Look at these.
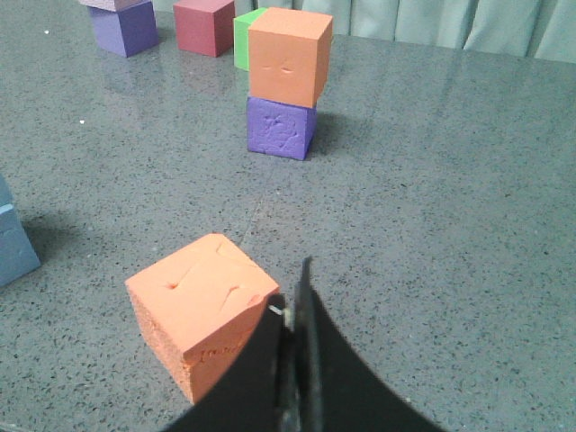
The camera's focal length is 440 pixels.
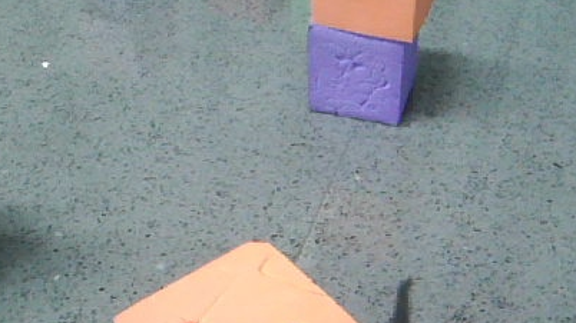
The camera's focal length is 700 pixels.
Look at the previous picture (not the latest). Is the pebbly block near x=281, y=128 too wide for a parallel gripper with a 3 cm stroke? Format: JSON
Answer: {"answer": true}
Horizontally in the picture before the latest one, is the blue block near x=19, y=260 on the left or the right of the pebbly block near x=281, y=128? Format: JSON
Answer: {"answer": "left"}
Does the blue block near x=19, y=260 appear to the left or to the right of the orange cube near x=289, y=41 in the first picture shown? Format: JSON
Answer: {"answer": "left"}
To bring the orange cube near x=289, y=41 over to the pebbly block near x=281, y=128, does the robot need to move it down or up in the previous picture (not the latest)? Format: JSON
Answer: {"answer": "down"}
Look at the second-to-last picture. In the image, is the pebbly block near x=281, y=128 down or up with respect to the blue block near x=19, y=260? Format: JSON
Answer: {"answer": "up"}
